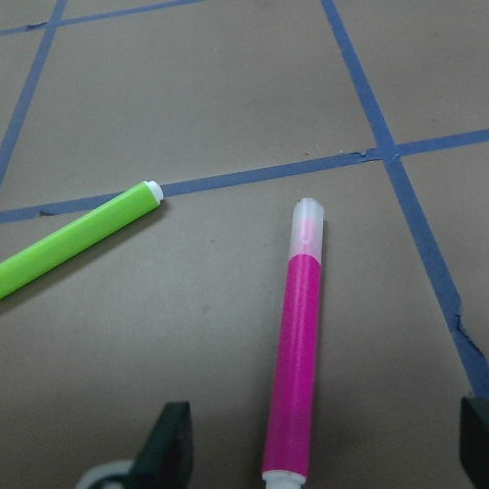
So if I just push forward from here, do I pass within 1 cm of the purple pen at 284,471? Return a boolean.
False
